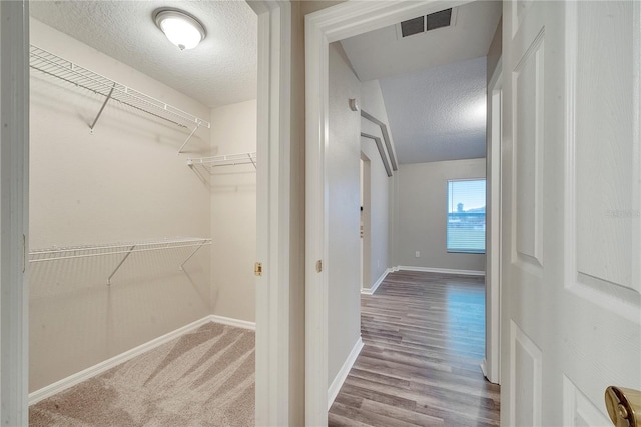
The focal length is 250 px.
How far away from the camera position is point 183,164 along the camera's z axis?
100 inches

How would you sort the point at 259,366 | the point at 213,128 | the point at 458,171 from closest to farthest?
the point at 259,366
the point at 213,128
the point at 458,171

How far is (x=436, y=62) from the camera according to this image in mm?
2064

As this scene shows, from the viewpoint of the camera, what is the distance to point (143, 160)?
2211mm

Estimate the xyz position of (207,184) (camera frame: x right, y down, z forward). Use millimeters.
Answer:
(-1244, -315, 2805)

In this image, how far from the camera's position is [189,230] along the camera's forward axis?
261 cm

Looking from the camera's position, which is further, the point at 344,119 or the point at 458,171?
the point at 458,171

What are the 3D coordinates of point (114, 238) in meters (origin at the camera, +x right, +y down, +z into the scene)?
(-1.63, 0.19, 2.01)

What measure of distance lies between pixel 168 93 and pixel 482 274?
19.8ft

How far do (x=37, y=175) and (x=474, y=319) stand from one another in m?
4.16

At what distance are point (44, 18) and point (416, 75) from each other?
304cm

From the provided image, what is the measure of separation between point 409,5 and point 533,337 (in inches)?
51.2

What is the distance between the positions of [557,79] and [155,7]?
1.96m

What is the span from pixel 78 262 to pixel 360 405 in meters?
2.17

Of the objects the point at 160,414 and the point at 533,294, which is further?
the point at 160,414

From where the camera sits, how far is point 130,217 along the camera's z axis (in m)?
2.12

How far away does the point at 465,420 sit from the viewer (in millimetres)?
1495

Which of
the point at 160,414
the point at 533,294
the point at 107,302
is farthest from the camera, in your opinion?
the point at 107,302

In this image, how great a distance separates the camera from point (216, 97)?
8.53ft

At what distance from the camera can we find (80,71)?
5.63ft

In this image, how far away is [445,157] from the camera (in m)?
5.32

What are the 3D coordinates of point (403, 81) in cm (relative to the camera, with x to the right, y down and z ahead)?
(96, -153, 295)

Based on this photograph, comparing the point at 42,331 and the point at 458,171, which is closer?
the point at 42,331
